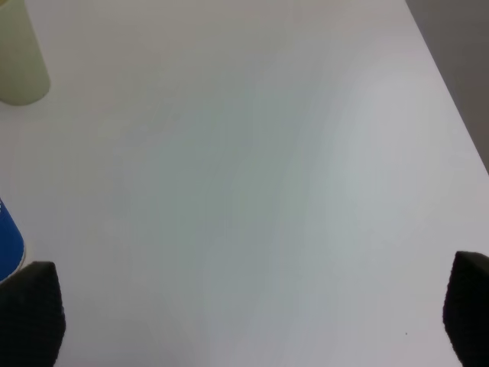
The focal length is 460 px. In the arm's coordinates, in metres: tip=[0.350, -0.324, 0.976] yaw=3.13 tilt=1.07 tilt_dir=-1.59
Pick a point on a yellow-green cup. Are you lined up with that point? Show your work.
Yellow-green cup: pixel (19, 62)
Where the gripper would land if it went straight down: below the picture
Error right in the picture ≈ -0.196 m
Error up in the picture ≈ 0.290 m
Picture right, in the arm's axes = (cos(yaw), sin(yaw)) = (cos(3.13), sin(3.13)) = (-1.000, 0.012)
Picture up, in the arm's axes = (-sin(yaw), cos(yaw)) = (-0.012, -1.000)
Move = error right * picture right + error up * picture up = -0.196 * (-1.000, 0.012) + 0.290 * (-0.012, -1.000) = (0.193, -0.292) m
Target = tip + move = (0.350, -0.324) + (0.193, -0.292) = (0.543, -0.616) m
Length of the move = sqrt(0.193^2 + (-0.292)^2) = 0.350 m
Lined up (within 0.02 m)? 0.350 >= 0.02, so no
